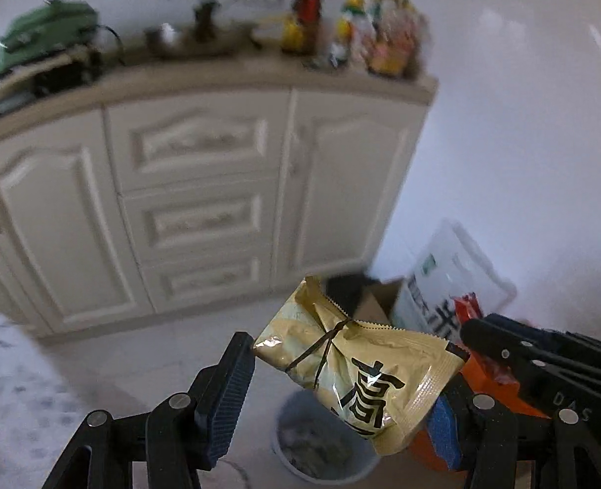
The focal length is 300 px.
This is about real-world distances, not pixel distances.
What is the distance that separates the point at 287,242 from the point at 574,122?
2.882 feet

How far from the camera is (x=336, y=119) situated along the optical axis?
77.8 centimetres

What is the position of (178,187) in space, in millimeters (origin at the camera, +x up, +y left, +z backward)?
(145, 307, -742)

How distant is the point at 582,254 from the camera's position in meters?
0.461

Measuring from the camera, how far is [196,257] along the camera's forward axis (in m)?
0.914

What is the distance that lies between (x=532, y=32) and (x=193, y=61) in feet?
2.705

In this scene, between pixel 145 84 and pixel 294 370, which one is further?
pixel 145 84

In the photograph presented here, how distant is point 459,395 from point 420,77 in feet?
3.201

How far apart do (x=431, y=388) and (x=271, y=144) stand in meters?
0.753

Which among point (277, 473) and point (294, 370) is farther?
point (277, 473)

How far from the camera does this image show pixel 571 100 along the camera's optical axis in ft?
1.365

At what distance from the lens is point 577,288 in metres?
0.479

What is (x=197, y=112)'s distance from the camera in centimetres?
63.5

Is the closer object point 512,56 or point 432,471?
point 512,56

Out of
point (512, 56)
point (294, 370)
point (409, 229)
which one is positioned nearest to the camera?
point (294, 370)

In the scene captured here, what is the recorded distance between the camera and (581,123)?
1.345ft

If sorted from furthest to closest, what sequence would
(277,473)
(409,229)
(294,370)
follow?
1. (409,229)
2. (277,473)
3. (294,370)

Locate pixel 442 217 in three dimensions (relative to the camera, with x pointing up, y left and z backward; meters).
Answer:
(0.076, -0.373, -0.772)

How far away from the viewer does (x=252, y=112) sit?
0.686m

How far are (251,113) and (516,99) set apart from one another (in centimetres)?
62.5

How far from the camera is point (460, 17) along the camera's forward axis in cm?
61.5

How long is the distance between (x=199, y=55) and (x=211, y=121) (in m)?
0.235

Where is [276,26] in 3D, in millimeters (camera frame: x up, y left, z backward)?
(850, 117, -1018)
